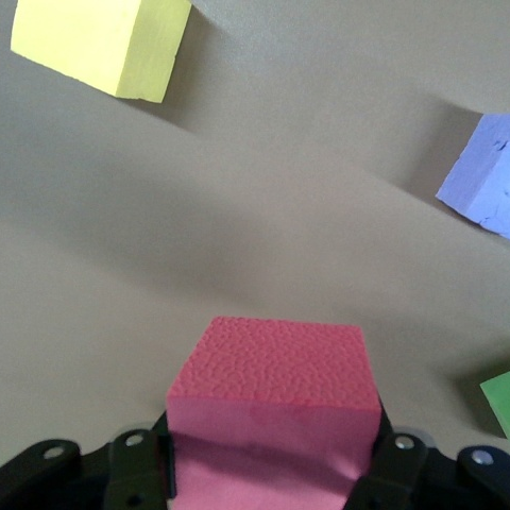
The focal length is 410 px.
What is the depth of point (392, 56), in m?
0.252
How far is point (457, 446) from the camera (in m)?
0.337
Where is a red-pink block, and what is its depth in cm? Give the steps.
Position in the image: (273, 406)
Edges: (168, 413), (380, 413)
Apparent size = 380 − 168 = 212 px
Physical size ≈ 6.0 cm
Depth = focal length × physical size ÷ apparent size = 410 × 6.0 ÷ 212 = 11.6 cm
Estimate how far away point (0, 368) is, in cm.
34.0
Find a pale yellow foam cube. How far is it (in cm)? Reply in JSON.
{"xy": [115, 45], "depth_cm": 20.5}
